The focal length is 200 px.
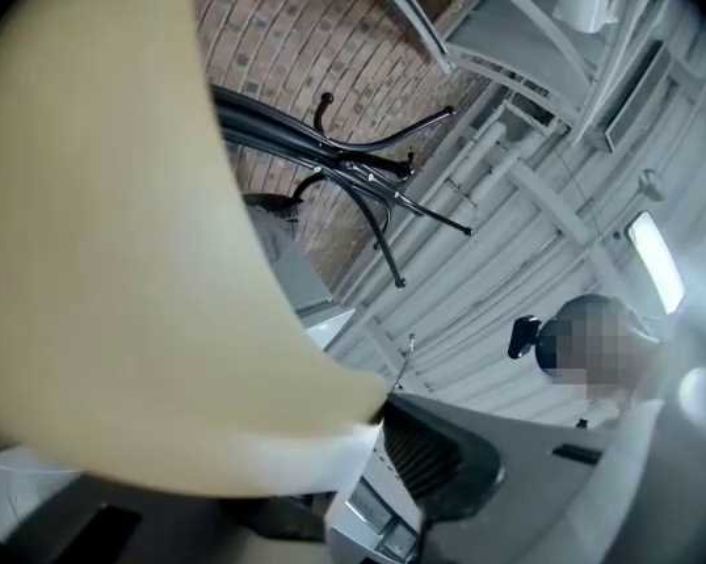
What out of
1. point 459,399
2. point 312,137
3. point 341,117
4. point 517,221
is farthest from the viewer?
point 459,399

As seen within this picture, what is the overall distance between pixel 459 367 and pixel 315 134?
80.60 inches

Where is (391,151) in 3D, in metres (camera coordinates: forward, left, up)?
(0.981, -0.208, 0.718)

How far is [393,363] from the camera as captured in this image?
1.915m

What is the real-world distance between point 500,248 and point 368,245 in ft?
3.533

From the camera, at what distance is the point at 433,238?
4.142ft

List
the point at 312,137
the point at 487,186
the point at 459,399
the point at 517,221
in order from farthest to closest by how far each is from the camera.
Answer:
1. the point at 459,399
2. the point at 517,221
3. the point at 487,186
4. the point at 312,137

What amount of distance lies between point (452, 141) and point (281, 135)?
1491mm

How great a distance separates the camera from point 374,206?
1308 millimetres

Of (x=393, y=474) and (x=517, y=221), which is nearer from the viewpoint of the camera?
(x=517, y=221)

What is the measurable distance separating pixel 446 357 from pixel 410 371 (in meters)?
0.431

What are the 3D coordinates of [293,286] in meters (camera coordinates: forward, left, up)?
(0.468, 0.144, -0.010)

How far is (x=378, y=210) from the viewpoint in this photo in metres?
1.378

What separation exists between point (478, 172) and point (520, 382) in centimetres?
173.9

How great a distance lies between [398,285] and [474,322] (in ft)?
5.053

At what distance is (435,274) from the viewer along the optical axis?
1.705 meters

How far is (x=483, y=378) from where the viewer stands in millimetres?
1511

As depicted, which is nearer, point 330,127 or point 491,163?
point 330,127

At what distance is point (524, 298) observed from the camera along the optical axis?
49.06 inches

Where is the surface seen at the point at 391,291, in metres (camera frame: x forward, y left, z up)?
(1.560, -0.309, -0.077)

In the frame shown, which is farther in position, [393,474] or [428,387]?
[393,474]

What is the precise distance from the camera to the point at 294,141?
21.6 cm

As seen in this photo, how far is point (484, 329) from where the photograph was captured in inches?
58.00
